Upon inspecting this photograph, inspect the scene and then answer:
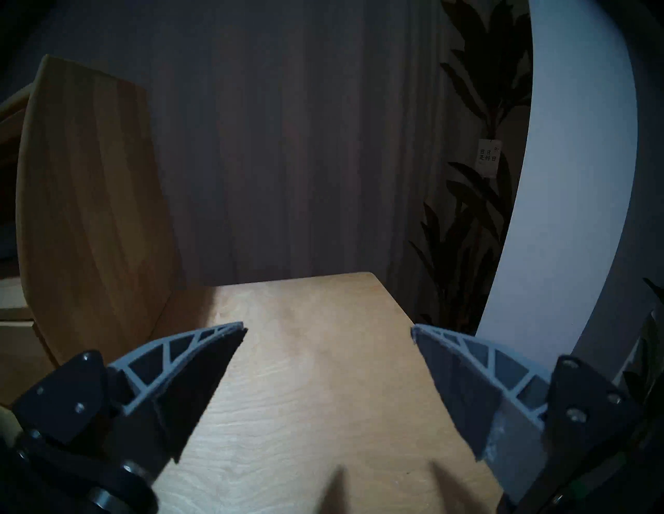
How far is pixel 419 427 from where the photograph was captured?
0.838 feet

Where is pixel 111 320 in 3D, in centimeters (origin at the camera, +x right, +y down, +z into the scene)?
(-26.7, 8.1, 27.2)

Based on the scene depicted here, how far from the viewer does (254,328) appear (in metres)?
0.41

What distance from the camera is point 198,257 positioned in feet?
3.45

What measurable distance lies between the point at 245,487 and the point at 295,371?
149 millimetres

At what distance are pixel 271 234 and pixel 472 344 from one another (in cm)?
104.4

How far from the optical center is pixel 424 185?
1112 millimetres

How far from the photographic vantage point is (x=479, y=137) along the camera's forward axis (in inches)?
42.61

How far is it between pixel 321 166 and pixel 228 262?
571 millimetres

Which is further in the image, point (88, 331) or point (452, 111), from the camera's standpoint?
point (452, 111)

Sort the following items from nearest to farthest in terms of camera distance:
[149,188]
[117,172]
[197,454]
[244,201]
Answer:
[197,454] < [117,172] < [149,188] < [244,201]

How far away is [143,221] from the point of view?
0.39 meters

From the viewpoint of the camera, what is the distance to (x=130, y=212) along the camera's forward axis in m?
0.34

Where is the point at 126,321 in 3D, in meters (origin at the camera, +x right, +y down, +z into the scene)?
(-0.274, 0.090, 0.306)

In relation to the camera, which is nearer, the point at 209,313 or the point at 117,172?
the point at 117,172

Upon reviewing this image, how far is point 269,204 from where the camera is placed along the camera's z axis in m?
1.02

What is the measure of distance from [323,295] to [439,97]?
1.00m
